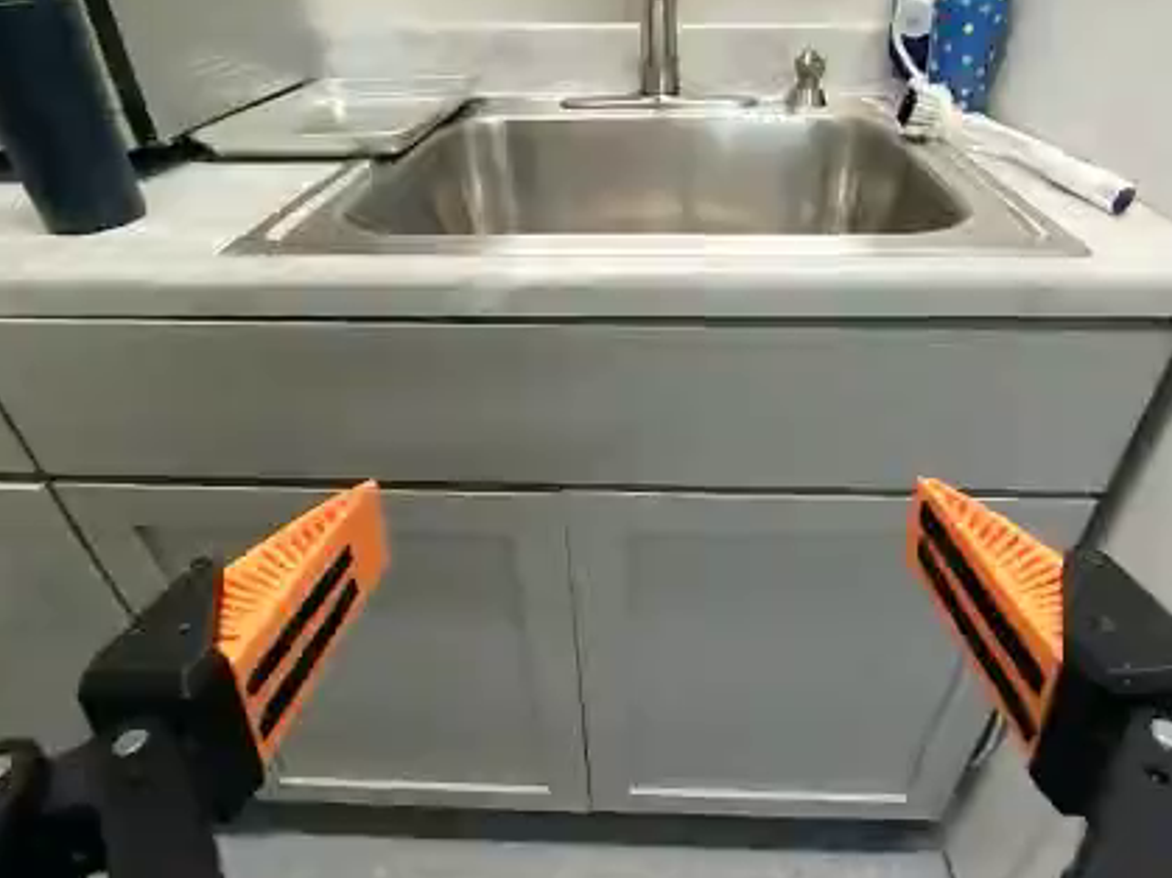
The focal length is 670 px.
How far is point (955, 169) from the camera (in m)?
0.631
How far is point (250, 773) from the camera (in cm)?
12.0
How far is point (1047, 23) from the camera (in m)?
0.696
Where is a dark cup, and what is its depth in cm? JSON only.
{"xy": [20, 48], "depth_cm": 44.7}
